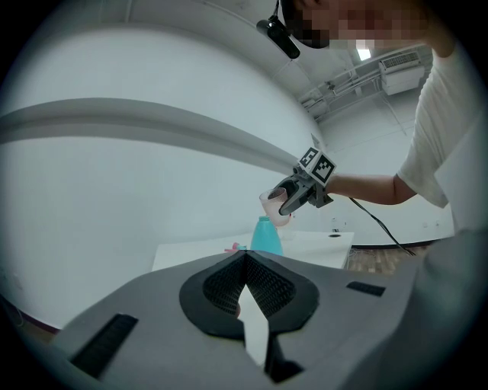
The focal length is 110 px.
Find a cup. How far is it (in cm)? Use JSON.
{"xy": [275, 205], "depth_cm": 30.0}
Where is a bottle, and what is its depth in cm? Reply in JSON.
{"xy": [265, 236], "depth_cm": 23.6}
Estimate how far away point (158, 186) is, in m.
0.538
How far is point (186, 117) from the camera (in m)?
0.578
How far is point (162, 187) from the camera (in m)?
0.551
